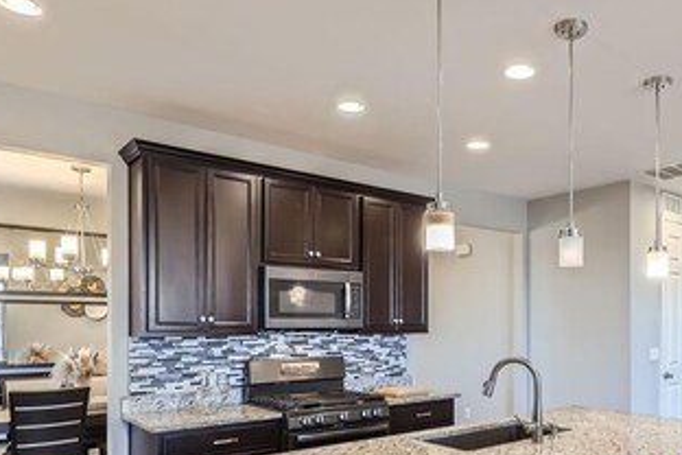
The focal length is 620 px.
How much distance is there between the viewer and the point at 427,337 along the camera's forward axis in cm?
585

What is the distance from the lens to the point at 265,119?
4.01m

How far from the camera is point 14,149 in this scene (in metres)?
3.77

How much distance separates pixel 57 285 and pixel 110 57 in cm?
398

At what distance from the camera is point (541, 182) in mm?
5290

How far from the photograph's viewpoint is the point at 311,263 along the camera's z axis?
4.33 metres

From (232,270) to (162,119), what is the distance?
0.99 m

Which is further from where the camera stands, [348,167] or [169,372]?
[348,167]

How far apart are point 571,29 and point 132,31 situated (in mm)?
1845

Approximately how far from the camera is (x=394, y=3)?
8.29 ft

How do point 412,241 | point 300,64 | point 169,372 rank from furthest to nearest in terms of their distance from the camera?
point 412,241 > point 169,372 > point 300,64

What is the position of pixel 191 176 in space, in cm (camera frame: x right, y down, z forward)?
(-83, -27, 395)

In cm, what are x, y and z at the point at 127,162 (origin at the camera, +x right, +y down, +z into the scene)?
(-118, -34, 397)

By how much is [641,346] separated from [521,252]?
5.18ft

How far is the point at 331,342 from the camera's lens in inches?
187

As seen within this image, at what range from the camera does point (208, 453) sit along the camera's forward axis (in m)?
3.44

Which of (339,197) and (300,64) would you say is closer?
(300,64)

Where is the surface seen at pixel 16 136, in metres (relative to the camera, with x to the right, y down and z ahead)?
(-1.63, -0.43, 3.72)

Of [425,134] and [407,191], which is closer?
[425,134]

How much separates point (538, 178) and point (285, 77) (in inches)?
105

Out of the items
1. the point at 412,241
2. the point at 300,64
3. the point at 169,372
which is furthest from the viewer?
the point at 412,241

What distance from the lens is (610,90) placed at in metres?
3.18

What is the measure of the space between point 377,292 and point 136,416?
5.90ft
